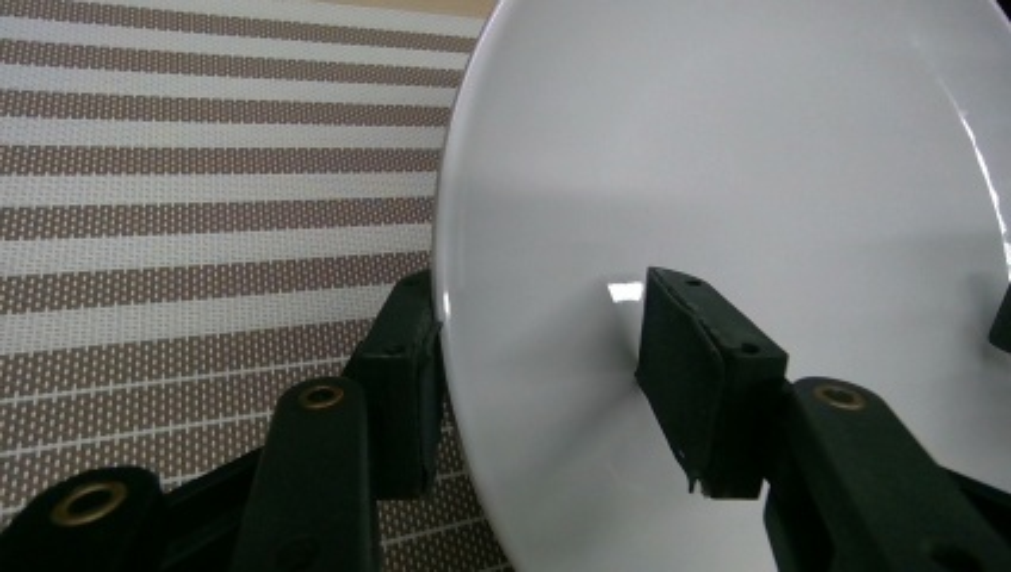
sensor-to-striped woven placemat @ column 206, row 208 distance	16.0 centimeters.
